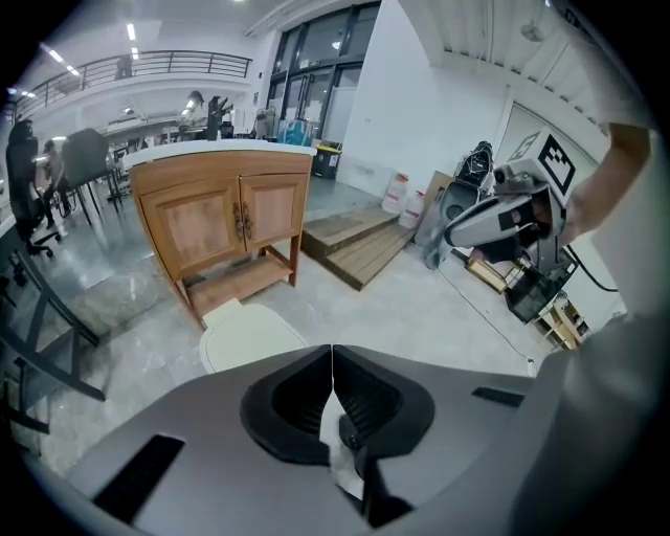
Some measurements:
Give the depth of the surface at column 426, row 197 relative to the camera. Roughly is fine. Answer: 198 cm.
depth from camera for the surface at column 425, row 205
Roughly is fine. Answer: 201 cm.
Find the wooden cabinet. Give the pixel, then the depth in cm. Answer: column 225, row 219, 43 cm
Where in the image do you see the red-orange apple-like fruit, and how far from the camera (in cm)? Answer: Red-orange apple-like fruit not visible.
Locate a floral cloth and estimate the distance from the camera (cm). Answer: Not in the image.
